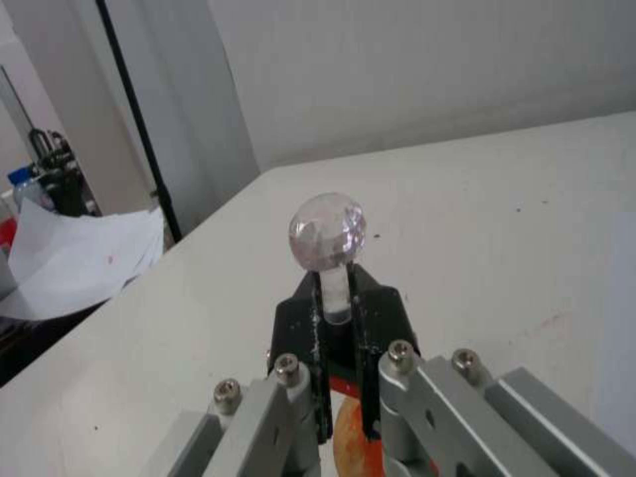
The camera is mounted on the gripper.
<question>I want to know how far the spot at (201,169) is from the camera. Tell me briefly.</question>
<answer>Approximately 0.794 metres.</answer>
<question>From where this photo was taken, how far away is the spot at (244,159)? Answer in a sentence.</question>
<answer>It's about 0.687 metres away.</answer>
<question>How far does the spot at (36,430) lie from the point of view of this shot? Tell me briefly.</question>
<answer>Estimated at 0.258 metres.</answer>
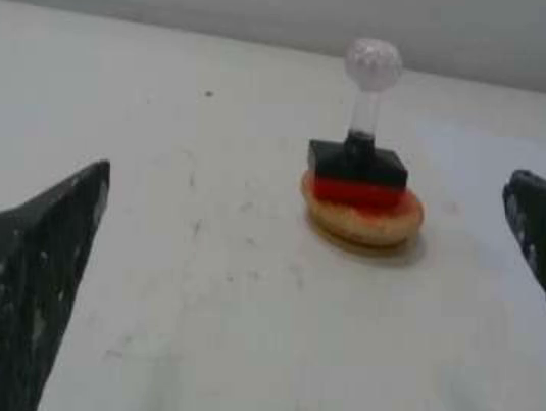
<question>I want to know how far the stamp seen at (359,158) is from the camera. Tell me briefly.</question>
<answer>Approximately 0.291 metres.</answer>
<question>From where this photo was taken, how far away is the spot at (389,364)? Answer in a sentence.</question>
<answer>It's about 0.210 metres away.</answer>
<question>How far does the spot at (129,362) lie from the point of view of this shot? Tell me briefly.</question>
<answer>Estimated at 0.192 metres.</answer>
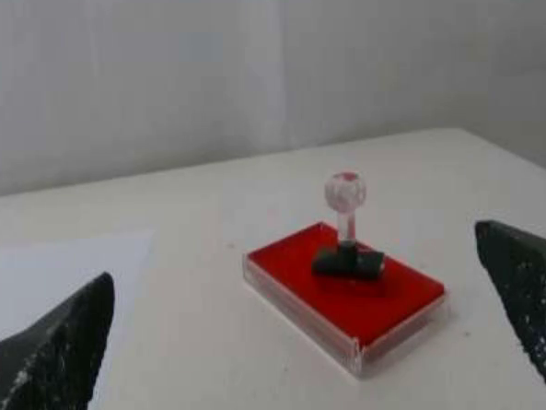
<question>I want to know how far the stamp seen at (348,236) is from the camera. Tell me briefly.</question>
<answer>Approximately 0.323 metres.</answer>
<question>From where this photo was taken, how far away is the spot at (192,82)? Answer in a sentence.</question>
<answer>It's about 0.620 metres away.</answer>
<question>How far does the spot at (435,344) lie from the point of view of this shot? Tell me briefly.</question>
<answer>Estimated at 0.287 metres.</answer>
